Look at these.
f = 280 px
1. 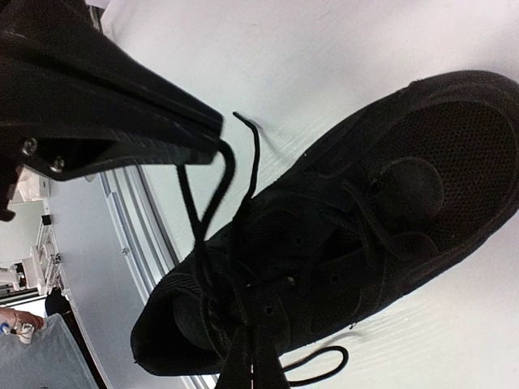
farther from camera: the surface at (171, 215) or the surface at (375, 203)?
surface at (171, 215)
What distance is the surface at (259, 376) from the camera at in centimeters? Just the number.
6.3
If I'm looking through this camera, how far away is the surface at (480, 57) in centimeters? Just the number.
11.6
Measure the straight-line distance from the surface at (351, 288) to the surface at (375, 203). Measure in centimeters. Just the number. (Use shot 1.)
3.7
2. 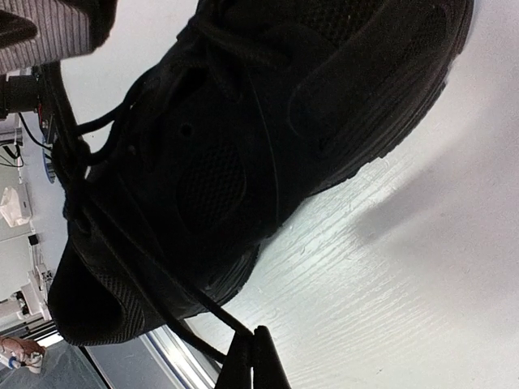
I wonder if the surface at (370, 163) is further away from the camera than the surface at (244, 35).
yes
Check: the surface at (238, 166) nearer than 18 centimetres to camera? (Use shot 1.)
no
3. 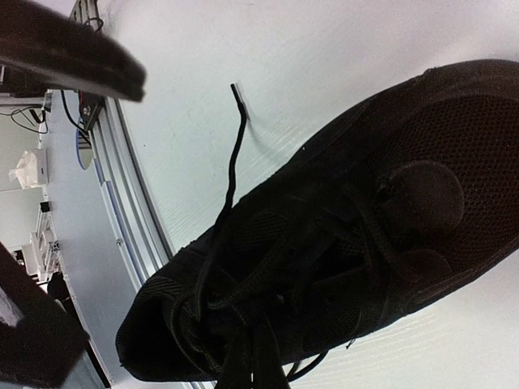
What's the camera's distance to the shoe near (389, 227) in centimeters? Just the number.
8.5
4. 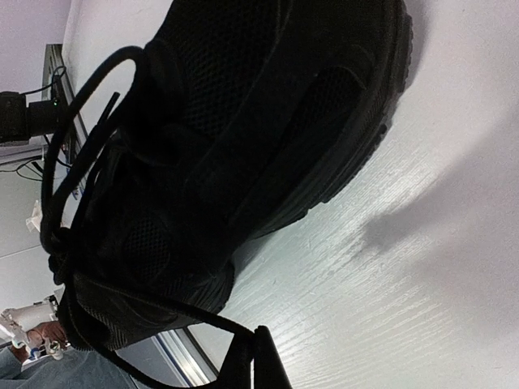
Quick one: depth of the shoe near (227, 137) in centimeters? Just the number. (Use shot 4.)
7.1
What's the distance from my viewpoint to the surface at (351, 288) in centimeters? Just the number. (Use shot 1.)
10.7
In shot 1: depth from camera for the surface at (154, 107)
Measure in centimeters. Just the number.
7.6
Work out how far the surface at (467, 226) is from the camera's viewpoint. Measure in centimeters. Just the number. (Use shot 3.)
7.1
